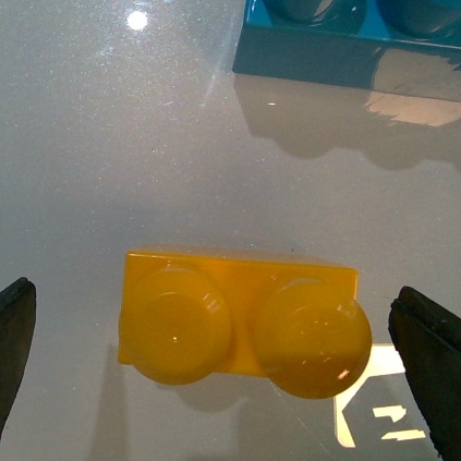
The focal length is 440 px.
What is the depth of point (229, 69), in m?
0.162
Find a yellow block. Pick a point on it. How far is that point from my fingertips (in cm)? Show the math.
Where the fingertips would meet: pixel (210, 297), depth ~ 10.2 cm
Yellow block: pixel (280, 318), depth ~ 9.4 cm
Ahead = object depth - fingertip depth = 9.4 - 10.2 = -0.8 cm
Right of the fingertips ~ 1.5 cm
Down from the fingertips ~ 0.3 cm
Straight-line distance = sqrt(ahead**2 + right**2 + down**2) = sqrt((-0.8)**2 + 1.5**2 + 0.3**2) = 1.7 cm
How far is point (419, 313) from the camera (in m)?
0.091
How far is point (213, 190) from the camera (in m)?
0.159
